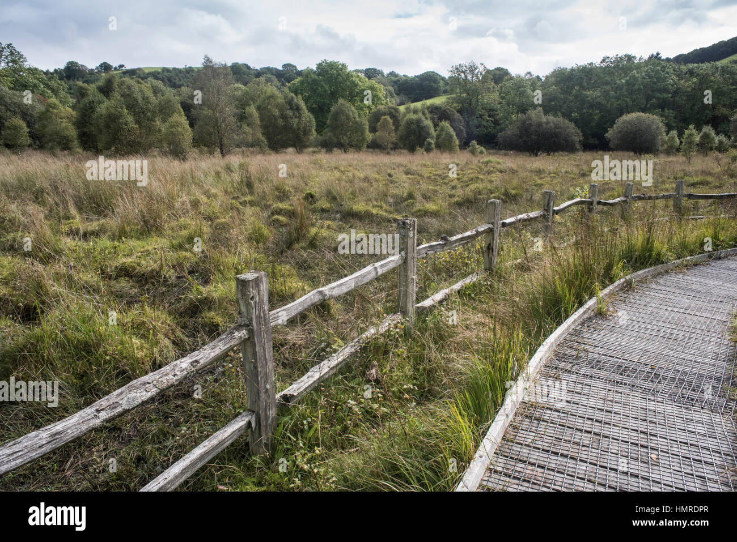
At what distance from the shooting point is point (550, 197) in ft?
20.9

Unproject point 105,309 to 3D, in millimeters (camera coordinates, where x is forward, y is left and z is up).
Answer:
(4164, 2678, -392)

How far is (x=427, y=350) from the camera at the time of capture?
3.81 metres

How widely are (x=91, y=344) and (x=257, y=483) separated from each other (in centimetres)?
210

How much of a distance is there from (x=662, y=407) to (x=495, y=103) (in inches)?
2242

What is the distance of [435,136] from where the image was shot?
33562mm

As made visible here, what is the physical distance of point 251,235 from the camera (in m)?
7.08

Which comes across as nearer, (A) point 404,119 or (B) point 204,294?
(B) point 204,294

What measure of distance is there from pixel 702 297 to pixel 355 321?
158 inches

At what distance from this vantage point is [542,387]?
3086 millimetres

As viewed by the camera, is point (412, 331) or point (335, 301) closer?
point (412, 331)

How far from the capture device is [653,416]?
274 cm

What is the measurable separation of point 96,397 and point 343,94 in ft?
177

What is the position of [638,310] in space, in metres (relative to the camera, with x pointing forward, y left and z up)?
(4.39, -2.90, -0.42)

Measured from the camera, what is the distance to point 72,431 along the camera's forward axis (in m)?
1.85

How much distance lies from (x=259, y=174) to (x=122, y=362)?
8608mm

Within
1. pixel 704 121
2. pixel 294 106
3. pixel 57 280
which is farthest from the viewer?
pixel 704 121

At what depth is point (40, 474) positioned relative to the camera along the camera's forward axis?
288 cm

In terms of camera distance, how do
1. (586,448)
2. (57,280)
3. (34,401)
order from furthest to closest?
(57,280)
(34,401)
(586,448)

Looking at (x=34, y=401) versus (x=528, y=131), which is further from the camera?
(x=528, y=131)

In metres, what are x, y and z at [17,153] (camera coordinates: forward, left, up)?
(15.04, 12.90, 4.33)

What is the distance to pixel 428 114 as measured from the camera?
4231 cm
